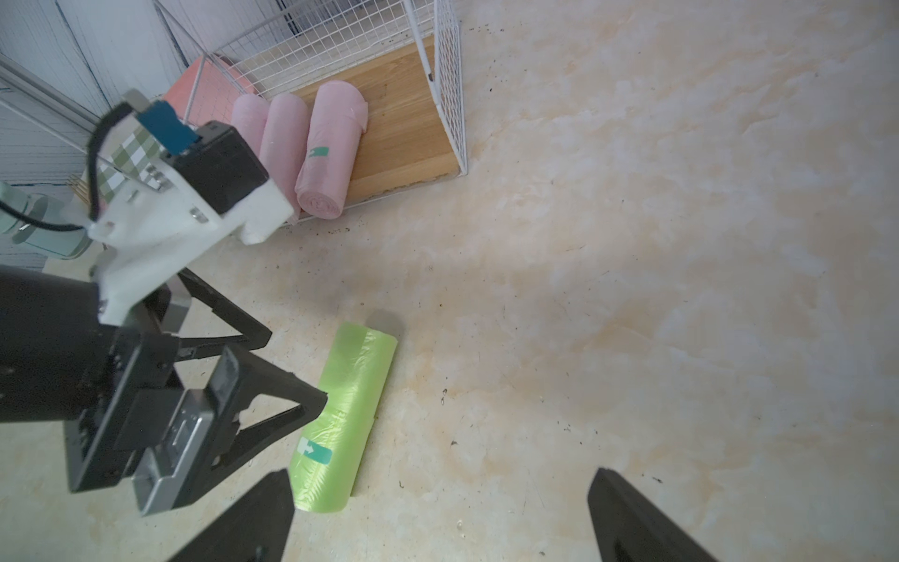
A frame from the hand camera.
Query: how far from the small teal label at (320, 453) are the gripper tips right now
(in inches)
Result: My estimate: 6.4 in.
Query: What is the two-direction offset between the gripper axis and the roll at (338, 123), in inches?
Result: To line the gripper up with the roll at (338, 123) in its own frame, it should move 4.1 in to the left and 3.6 in up.
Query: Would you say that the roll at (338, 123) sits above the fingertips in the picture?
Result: Yes.
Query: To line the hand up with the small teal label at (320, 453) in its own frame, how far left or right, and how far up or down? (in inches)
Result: The gripper should go 3.5 in to the left and 4.1 in down.
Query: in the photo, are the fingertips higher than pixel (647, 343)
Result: No.
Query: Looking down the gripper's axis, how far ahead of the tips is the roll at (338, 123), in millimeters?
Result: Estimated 280 mm.
